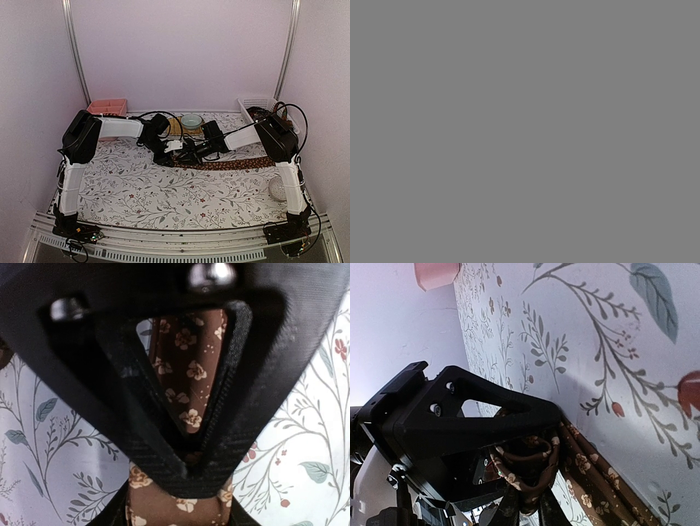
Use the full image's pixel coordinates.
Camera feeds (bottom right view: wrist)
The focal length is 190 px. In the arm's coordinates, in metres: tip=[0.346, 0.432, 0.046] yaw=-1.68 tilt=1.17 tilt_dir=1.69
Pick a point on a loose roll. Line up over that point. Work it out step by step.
Loose roll: pixel (525, 467)
Spot straight below the gripper: (567, 470)
Offset right in the image: about -0.009 m
Offset up in the image: about 0.008 m
Image right, in the arm's axes = (cos(yaw), sin(yaw)) = (cos(-1.68), sin(-1.68)) = (-0.109, -0.994)
Image up, in the arm's axes = (-sin(yaw), cos(yaw)) = (0.994, -0.109)
Move = offset right * image right + offset up * image up = -0.009 * (-0.109, -0.994) + 0.008 * (0.994, -0.109) = (0.009, 0.008) m
Target = tip + move = (0.346, 0.432) + (0.009, 0.008) = (0.355, 0.440) m
Distance to move = sqrt(0.009^2 + 0.008^2) = 0.012 m
Lined up before moving (within 0.02 m)? 0.012 < 0.02, so yes
